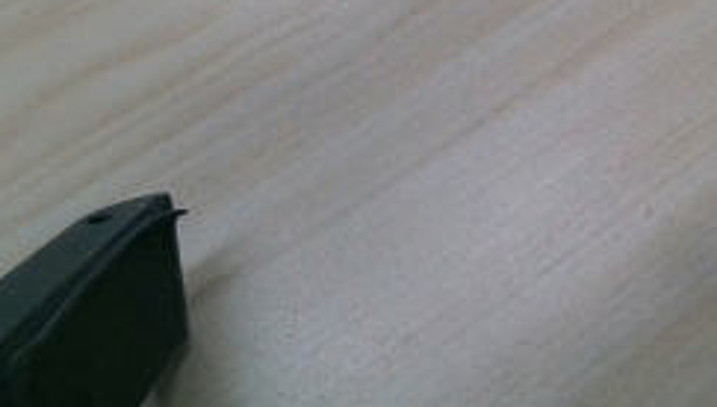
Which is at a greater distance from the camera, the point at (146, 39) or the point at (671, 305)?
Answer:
The point at (146, 39)
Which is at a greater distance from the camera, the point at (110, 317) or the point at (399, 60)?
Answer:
The point at (399, 60)
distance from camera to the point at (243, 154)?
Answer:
About 11.9 centimeters
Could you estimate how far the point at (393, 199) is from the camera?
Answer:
About 11.3 centimeters
